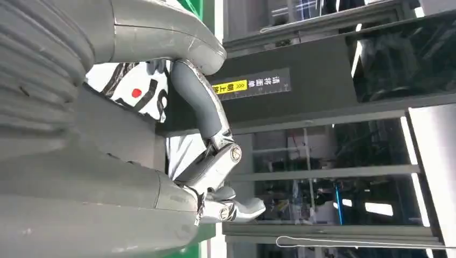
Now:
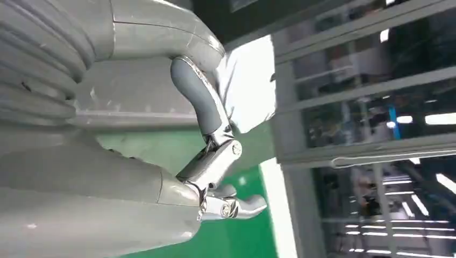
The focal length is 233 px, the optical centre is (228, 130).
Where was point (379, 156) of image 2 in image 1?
[321, 239]
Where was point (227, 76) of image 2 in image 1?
[179, 153]
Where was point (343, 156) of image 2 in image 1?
[288, 235]
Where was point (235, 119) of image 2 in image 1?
hidden
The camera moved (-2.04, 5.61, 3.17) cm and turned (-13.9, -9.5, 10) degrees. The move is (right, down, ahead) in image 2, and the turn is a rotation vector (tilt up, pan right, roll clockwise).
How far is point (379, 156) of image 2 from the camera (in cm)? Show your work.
Same point in image 1: (321, 239)
Lens distortion: small
Without the rotation = (321, 239) rotated by (13.9, 9.5, -10) degrees = (374, 162)
Shift in y = 162 - 156 = 6 px, too small to triangulate
Estimated depth ≈ 199.4 cm
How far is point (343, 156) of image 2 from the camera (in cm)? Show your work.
Same point in image 1: (288, 235)
Lens distortion: small
Without the rotation = (288, 235) rotated by (13.9, 9.5, -10) degrees = (338, 162)
Shift in y = 162 - 156 = 6 px, too small to triangulate
Estimated depth ≈ 218.2 cm
